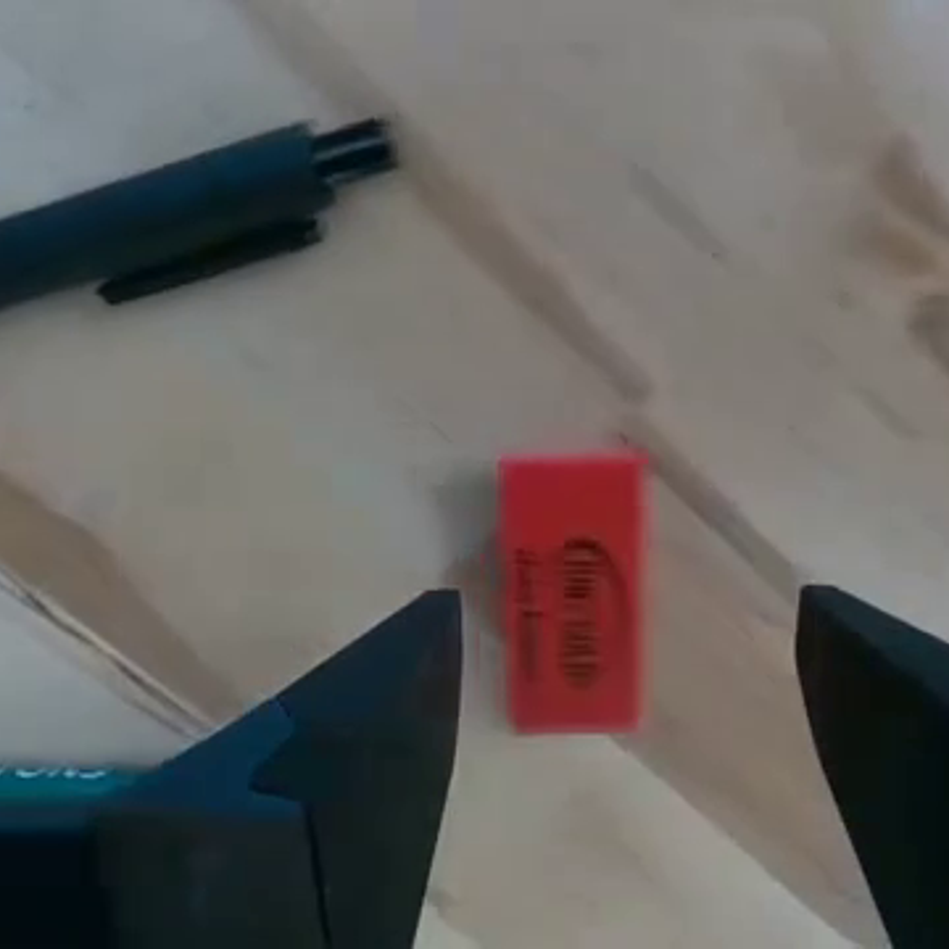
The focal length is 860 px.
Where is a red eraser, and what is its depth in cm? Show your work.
Location: (575, 591)
Edge pixels: (502, 594), (639, 594)
Size in the image = 639 − 502 = 137 px
True size ≈ 2.0 cm
Depth = focal length × true size / size in the image = 860 × 2.0 / 137 = 12.6 cm
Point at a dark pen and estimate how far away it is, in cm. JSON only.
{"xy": [19, 251], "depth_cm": 10.7}
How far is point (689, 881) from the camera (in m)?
0.155
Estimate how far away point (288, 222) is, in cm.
10.8
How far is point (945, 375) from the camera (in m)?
0.120
